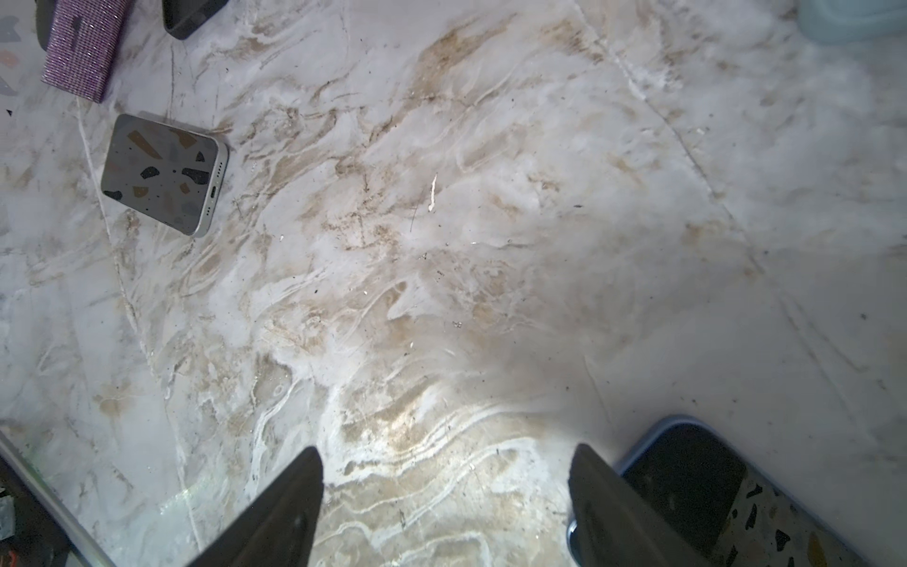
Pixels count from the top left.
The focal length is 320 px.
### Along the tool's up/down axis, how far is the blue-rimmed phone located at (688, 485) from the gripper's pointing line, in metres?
down by 0.024

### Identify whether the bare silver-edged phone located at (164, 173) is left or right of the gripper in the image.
left

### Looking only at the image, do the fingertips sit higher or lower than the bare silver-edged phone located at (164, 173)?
lower

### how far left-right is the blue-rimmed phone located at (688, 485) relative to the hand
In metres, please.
right by 0.086

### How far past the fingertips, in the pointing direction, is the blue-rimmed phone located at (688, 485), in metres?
0.008

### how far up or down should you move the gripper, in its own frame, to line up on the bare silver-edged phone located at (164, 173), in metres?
up by 0.046

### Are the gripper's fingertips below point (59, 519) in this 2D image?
no

